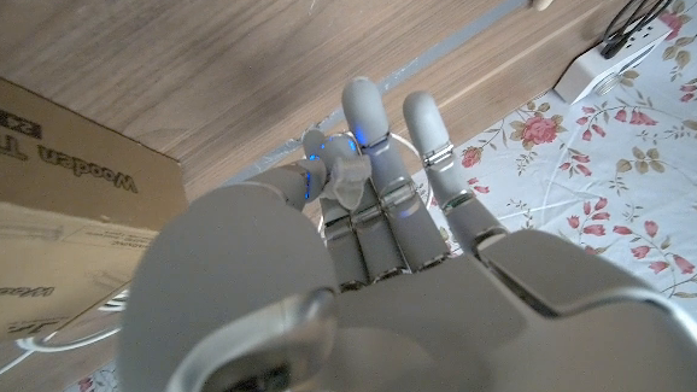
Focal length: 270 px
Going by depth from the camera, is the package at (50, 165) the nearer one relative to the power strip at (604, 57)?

Yes

